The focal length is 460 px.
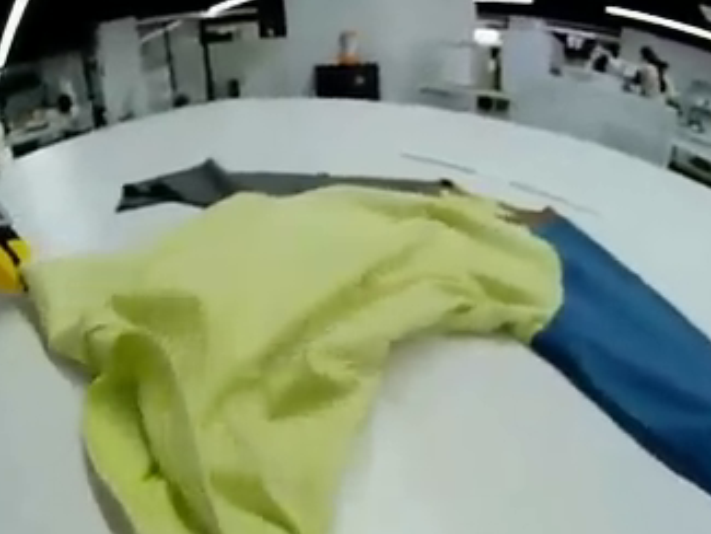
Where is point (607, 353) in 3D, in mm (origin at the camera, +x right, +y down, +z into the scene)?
(136, 37, 221)

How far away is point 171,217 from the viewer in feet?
1.41

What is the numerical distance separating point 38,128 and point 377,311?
5.80 metres

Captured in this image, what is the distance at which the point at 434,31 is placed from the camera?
299.9 centimetres

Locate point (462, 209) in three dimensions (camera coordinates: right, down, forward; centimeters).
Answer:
(8.9, -5.1, 38.2)

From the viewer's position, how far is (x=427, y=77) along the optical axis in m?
3.02

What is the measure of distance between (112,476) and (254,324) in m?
0.09

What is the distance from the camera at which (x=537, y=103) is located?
3.675 feet

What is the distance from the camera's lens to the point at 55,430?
173 mm

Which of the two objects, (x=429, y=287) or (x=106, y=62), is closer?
(x=429, y=287)

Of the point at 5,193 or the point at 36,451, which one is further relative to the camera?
the point at 5,193

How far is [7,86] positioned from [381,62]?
445.1 centimetres

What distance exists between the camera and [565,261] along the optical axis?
0.32m

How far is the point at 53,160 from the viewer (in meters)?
1.05

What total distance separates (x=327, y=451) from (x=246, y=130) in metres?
0.92

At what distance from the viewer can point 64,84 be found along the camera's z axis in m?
4.59

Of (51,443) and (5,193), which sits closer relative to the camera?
(51,443)

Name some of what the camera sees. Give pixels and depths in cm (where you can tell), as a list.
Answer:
- blue garment [701, 416]
- yellow garment [263, 331]: 19.6 cm
